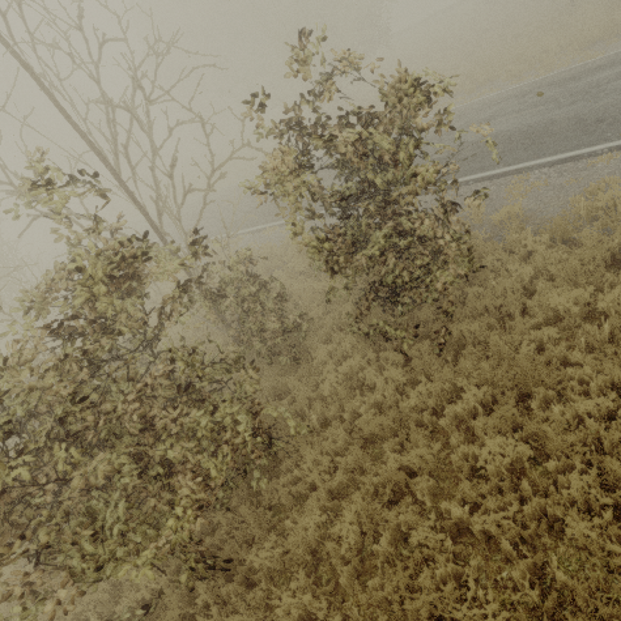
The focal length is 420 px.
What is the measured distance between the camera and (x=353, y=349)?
9.07 m

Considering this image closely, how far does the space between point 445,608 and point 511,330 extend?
4.15 metres

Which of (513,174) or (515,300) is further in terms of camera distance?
(513,174)

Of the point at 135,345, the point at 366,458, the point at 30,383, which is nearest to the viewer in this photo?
the point at 30,383

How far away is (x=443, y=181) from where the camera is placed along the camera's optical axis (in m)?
5.92

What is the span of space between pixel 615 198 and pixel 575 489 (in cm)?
589

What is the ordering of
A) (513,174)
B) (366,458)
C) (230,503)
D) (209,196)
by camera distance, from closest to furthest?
(366,458), (230,503), (513,174), (209,196)

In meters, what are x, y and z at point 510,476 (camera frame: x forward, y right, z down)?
(5.61, 2.67, 2.19)

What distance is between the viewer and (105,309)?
196 inches

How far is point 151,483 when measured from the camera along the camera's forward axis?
579 cm

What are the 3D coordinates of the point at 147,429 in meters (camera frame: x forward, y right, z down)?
(6.00, -2.23, 1.61)

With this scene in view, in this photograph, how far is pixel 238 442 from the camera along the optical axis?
6.18 m

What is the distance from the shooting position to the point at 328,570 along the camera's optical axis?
20.1 ft

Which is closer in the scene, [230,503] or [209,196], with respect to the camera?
[230,503]

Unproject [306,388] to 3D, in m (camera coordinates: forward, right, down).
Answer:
(8.66, -0.06, 1.56)

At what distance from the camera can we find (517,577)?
4745 millimetres

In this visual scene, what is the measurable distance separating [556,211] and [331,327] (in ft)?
19.1

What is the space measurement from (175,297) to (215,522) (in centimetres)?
385

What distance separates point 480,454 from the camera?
591 cm

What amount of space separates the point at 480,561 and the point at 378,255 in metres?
4.19

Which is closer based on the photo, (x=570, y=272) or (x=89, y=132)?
(x=570, y=272)

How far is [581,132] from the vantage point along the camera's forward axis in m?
10.6

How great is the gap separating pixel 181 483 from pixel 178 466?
0.49m
